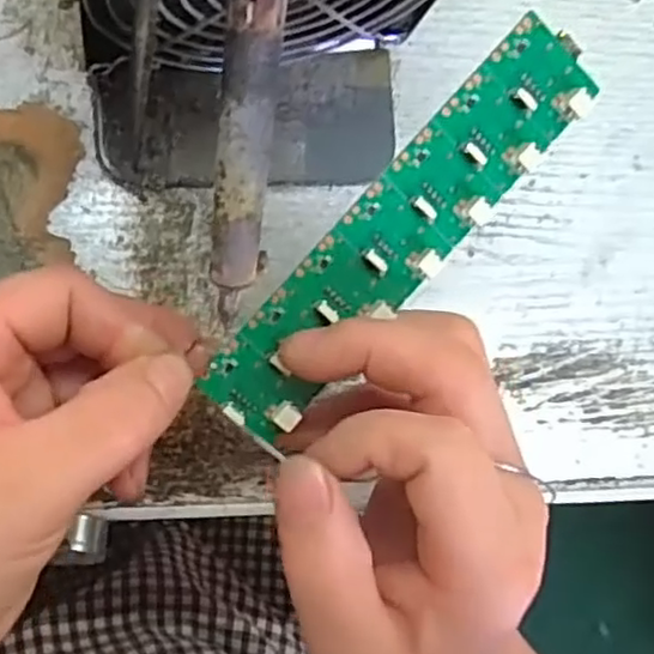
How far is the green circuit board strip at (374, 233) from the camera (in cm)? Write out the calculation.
Endpoints: (574, 42), (230, 422)
Actual span ≈ 14.3 cm
Span in pixels = √((574 − 230)² + (422 − 42)²) = 513 px
Focal length ≈ 760 px
Depth = focal length × actual span ÷ span in pixels = 760 × 14.3 ÷ 513 = 21.2 cm
